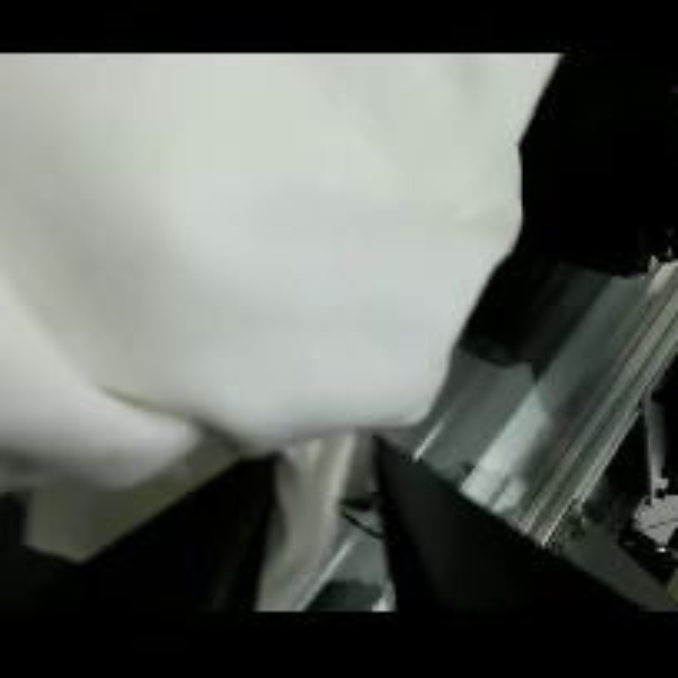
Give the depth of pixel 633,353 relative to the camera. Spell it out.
Fifty-three centimetres
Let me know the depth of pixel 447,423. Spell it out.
Forty centimetres
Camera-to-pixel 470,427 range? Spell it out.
Forty-one centimetres
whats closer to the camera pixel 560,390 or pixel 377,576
Pixel 377,576
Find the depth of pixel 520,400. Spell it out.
Forty-three centimetres
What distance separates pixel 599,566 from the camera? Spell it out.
Forty-seven centimetres
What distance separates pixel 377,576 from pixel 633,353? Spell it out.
Twenty-six centimetres
